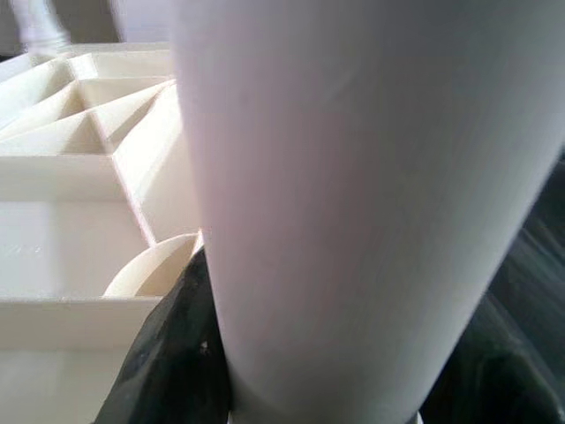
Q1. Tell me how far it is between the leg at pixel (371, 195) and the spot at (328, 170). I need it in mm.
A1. approx. 6mm

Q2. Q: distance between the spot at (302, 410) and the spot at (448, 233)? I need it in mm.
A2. approx. 36mm

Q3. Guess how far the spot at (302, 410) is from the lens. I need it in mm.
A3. approx. 57mm

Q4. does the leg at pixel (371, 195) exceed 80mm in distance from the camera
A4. no

